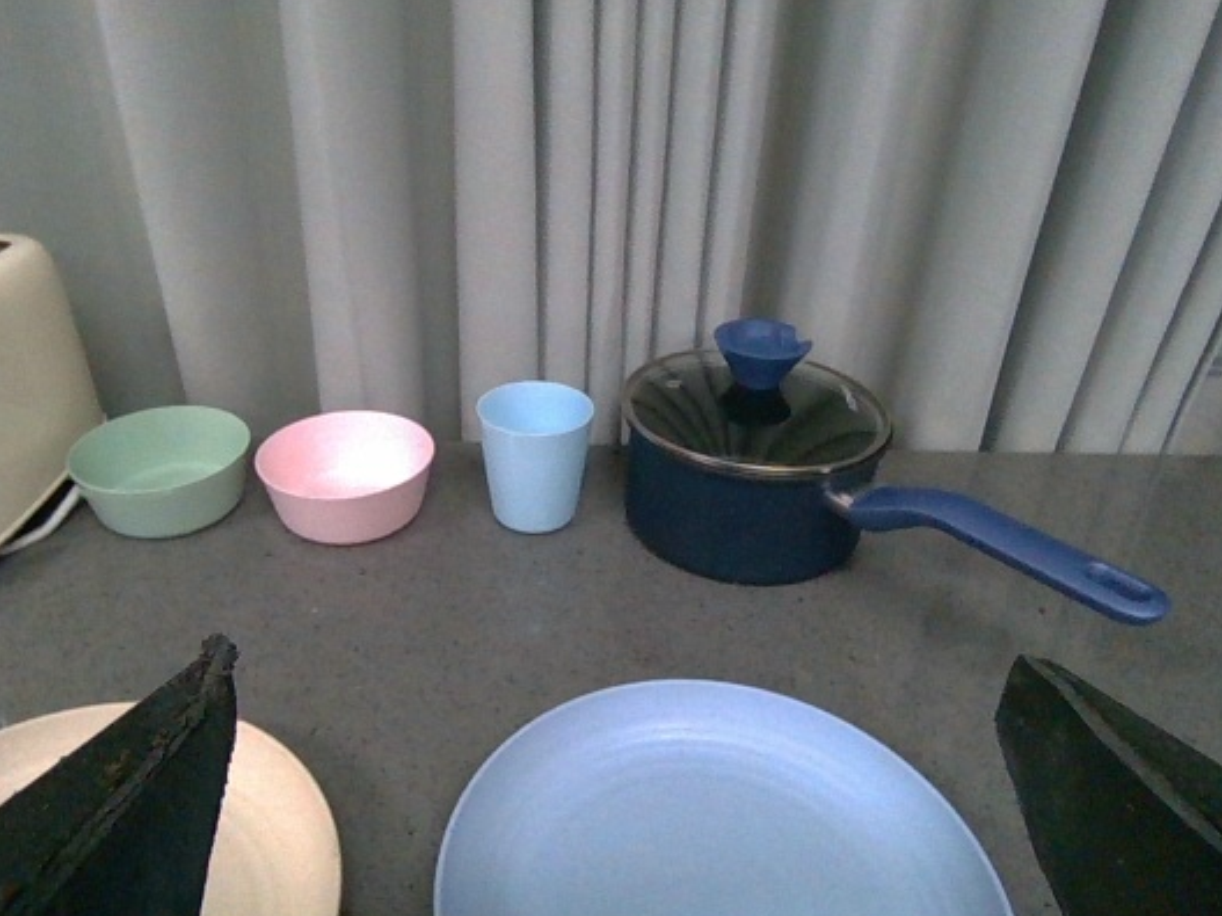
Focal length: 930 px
If this photo were printed as a transparency, would the pink bowl at pixel <344, 474> appear on the left or right when viewed face-down?
right
Nudging the long handle so it sits nearer the image's vertical centre line means moving it which way, left or right?
left
A puck slides from the green bowl at pixel <186, 485> horizontally toward the left border of the image. Will it go over the image's central vertical line?
no
